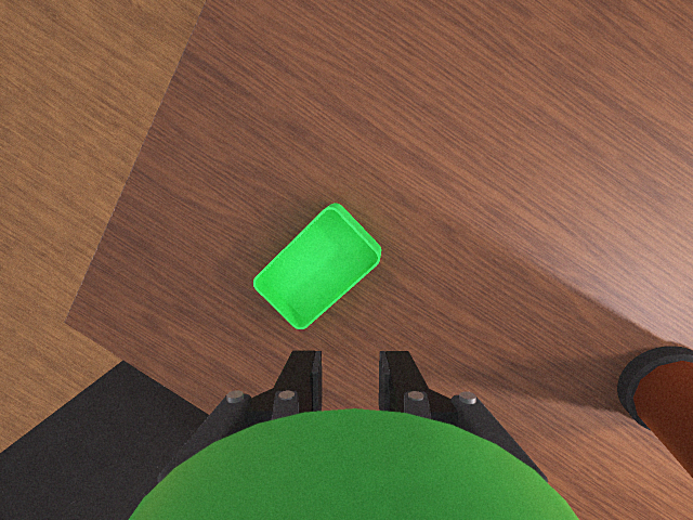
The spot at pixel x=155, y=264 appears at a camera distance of 45 cm.
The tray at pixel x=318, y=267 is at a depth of 42 cm.
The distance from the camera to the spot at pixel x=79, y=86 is 114 cm.
